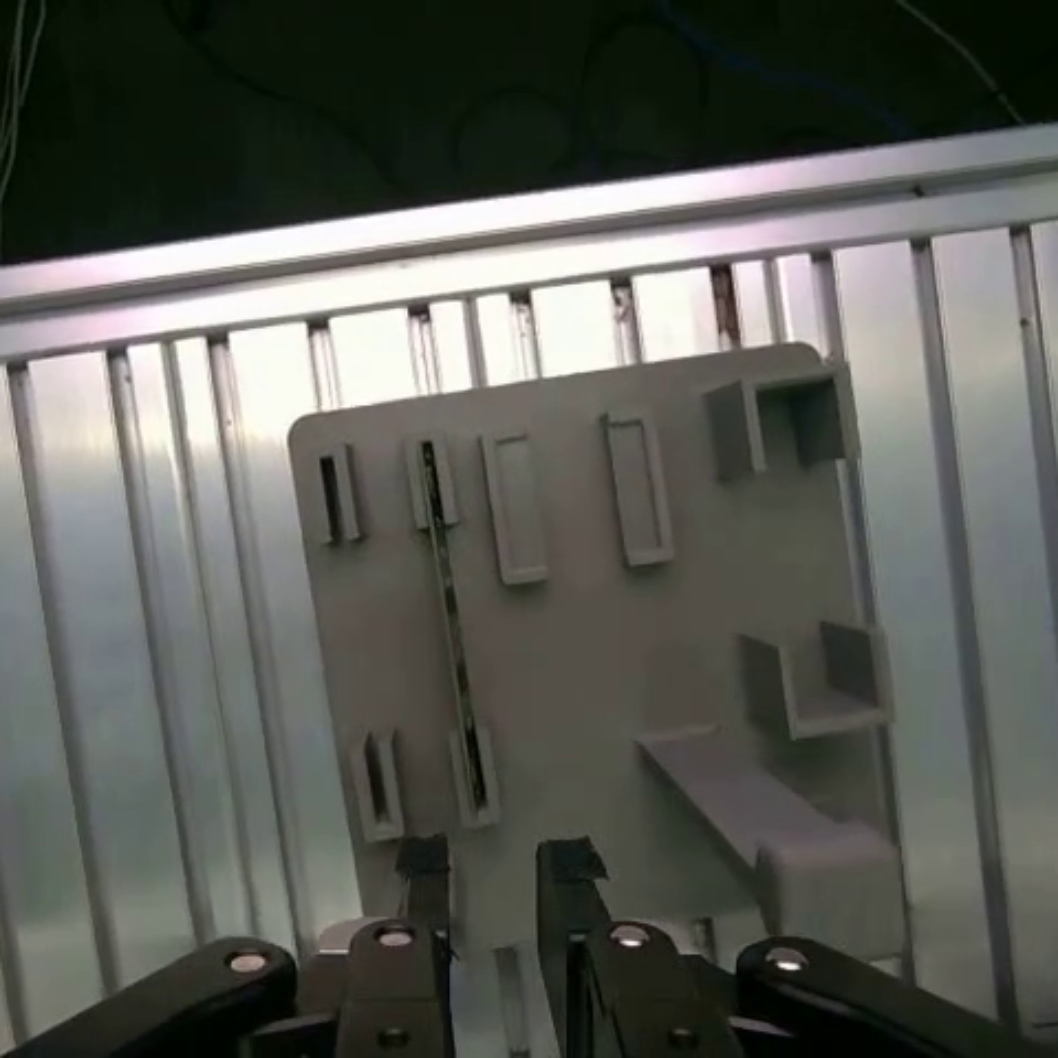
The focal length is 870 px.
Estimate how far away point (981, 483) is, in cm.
34.2
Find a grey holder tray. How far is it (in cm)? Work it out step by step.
Pixel: (642, 585)
Opposite edges: (334, 712), (881, 644)
Size in pixels = √((881 − 334)² + (712 − 644)²) = 551 px
Physical size ≈ 19.9 cm
Distance = focal length × physical size ÷ size in pixels = 870 × 19.9 ÷ 551 = 31.4 cm
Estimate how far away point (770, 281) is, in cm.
34.0
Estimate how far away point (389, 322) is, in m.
0.34
